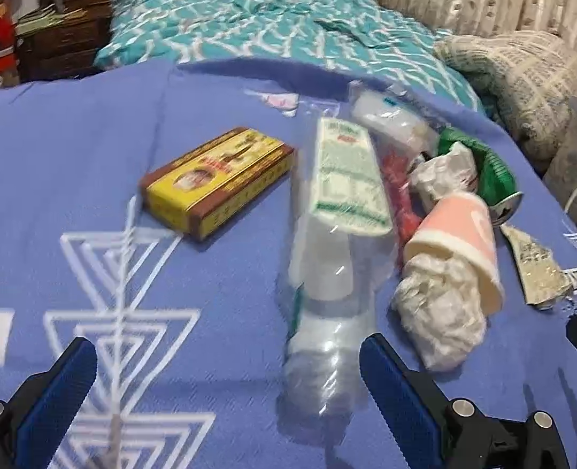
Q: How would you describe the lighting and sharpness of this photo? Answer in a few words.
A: Bright, fairly even light; slightly soft focus
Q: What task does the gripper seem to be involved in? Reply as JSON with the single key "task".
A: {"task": "picking up or sorting litter-like items"}
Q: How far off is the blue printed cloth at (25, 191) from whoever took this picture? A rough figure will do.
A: roughly 21 cm
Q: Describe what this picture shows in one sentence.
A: Two dark gripper fingers reach over a blue patterned cloth on which lie a clear plastic bottle, a yellow and maroon box, crumpled white tissues, a peach-coloured cup and other small items.
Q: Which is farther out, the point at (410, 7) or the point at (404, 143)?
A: the point at (410, 7)
